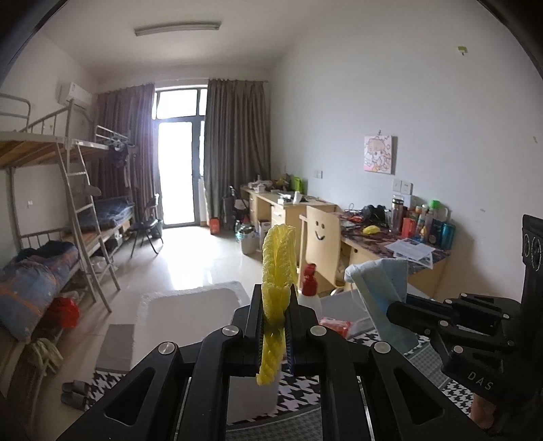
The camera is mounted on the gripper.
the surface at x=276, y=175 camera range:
3480 mm
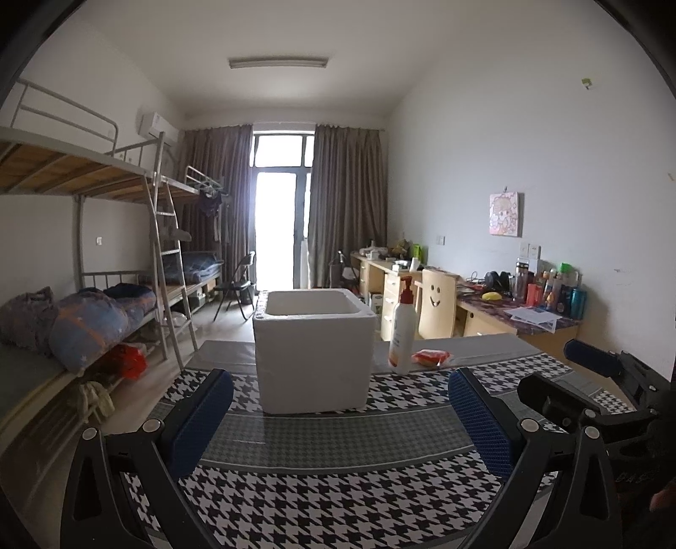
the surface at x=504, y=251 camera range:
1514 mm
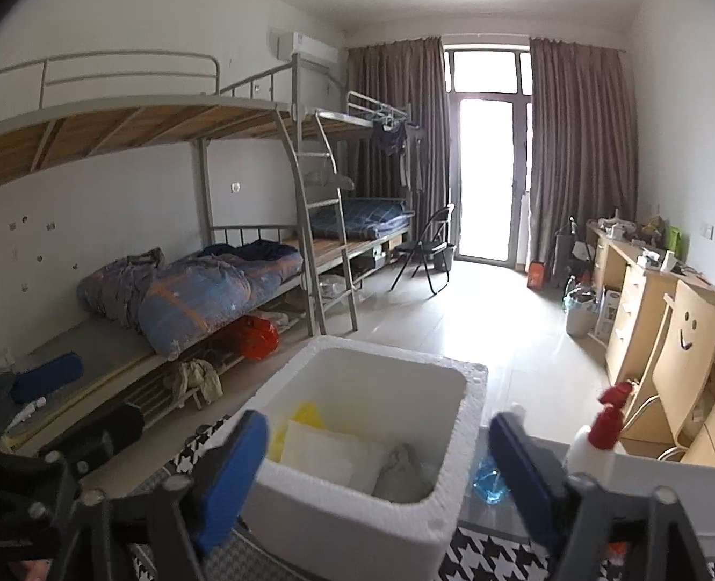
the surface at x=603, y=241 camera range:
2026 mm
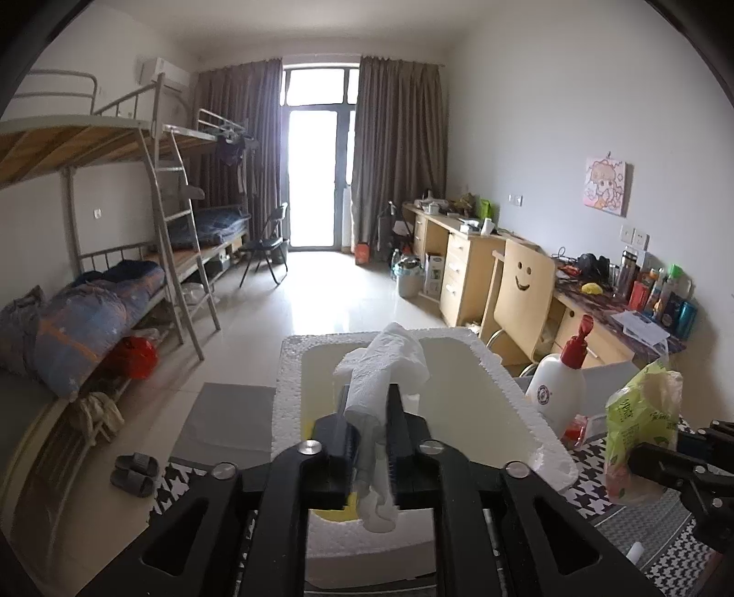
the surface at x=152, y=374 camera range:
1356 mm
